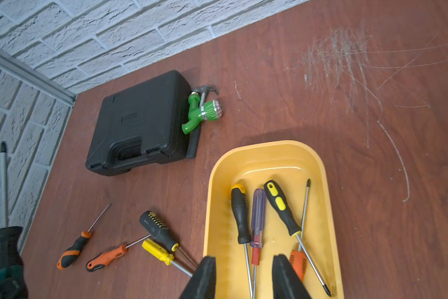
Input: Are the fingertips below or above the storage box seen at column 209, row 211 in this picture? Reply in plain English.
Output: In the picture, the fingertips are below the storage box seen at column 209, row 211.
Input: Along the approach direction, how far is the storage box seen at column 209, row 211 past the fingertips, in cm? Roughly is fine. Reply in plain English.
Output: Looking down the gripper's axis, the fingertips are behind the storage box seen at column 209, row 211 by 15 centimeters.
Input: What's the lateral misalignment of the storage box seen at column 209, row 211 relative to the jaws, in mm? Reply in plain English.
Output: To be in line with the storage box seen at column 209, row 211, the fingertips should slide 54 millimeters to the left.
